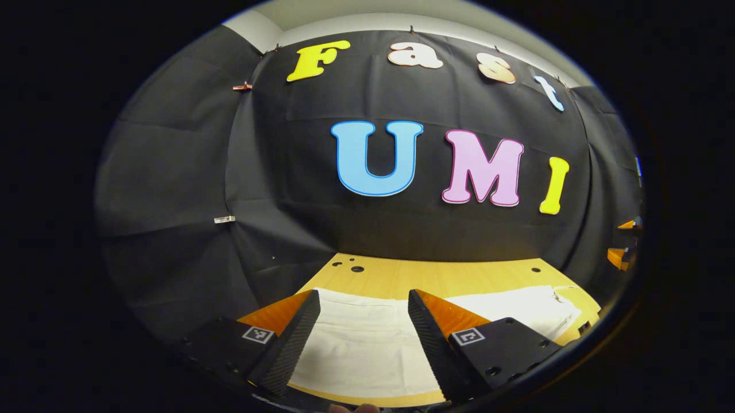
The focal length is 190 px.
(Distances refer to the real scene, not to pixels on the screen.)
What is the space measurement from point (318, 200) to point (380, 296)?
0.476 metres

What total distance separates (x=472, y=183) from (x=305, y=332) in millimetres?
683

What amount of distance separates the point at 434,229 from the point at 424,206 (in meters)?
0.114

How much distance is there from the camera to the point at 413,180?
2.124ft

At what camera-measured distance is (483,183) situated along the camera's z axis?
0.572 meters

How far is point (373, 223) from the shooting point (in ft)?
2.423

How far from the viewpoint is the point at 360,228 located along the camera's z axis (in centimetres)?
75.7

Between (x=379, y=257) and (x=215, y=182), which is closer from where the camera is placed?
(x=215, y=182)

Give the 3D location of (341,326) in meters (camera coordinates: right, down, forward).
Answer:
(-0.064, 0.342, 0.381)

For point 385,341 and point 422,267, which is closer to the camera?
point 385,341

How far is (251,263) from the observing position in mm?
674

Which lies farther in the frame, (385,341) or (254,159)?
(254,159)

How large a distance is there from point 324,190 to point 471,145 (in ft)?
1.944

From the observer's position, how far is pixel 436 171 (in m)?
0.614

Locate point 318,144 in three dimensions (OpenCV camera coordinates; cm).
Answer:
(-18.5, -28.6, 66.2)

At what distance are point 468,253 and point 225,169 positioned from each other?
3.687ft

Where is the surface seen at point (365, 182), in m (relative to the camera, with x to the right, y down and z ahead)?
(-0.003, -0.113, 0.670)

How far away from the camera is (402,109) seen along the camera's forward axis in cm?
56.6

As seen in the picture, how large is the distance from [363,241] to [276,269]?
0.434 m

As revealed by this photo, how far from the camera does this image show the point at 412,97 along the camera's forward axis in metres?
0.543

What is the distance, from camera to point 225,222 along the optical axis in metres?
0.604
